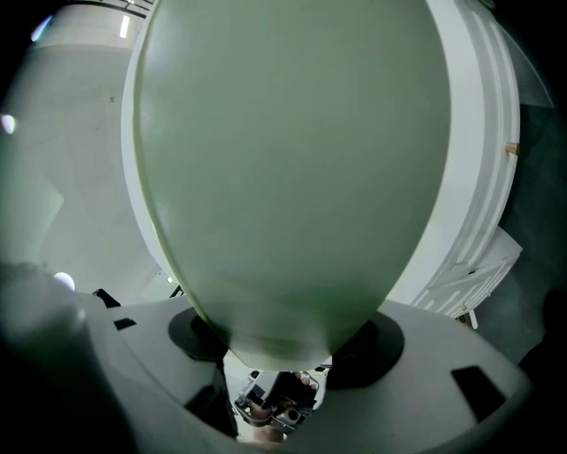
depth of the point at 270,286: 0.048 meters
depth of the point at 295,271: 0.044 meters
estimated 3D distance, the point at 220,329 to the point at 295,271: 0.069 meters
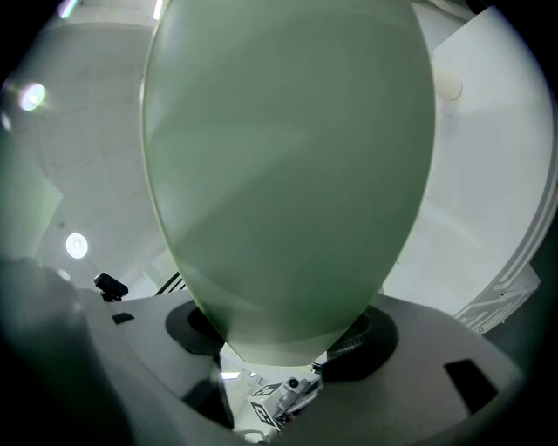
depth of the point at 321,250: 0.045 meters
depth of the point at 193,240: 0.043 meters
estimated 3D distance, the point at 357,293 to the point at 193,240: 0.074 meters
